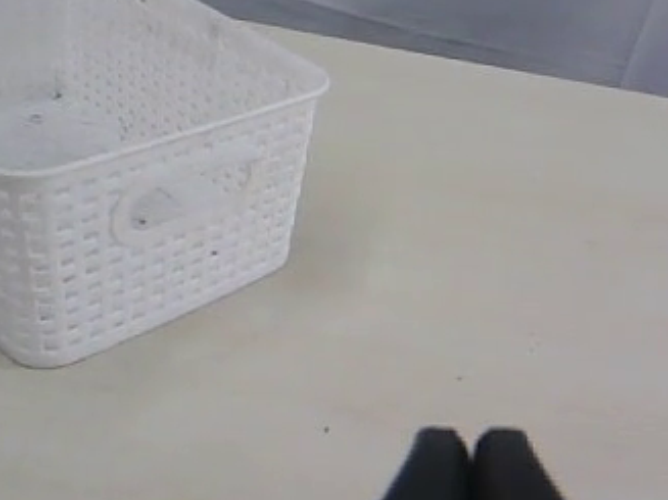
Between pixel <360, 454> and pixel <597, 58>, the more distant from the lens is pixel <597, 58>.
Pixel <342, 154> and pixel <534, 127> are 12.8 cm apart.
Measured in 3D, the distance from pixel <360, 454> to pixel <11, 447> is 11.7 cm.
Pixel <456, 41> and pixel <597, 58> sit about 14.6 cm from each other.
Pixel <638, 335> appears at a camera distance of 43.8 cm.
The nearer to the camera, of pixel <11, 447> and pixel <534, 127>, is pixel <11, 447>.
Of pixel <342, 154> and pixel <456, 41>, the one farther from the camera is pixel <456, 41>.
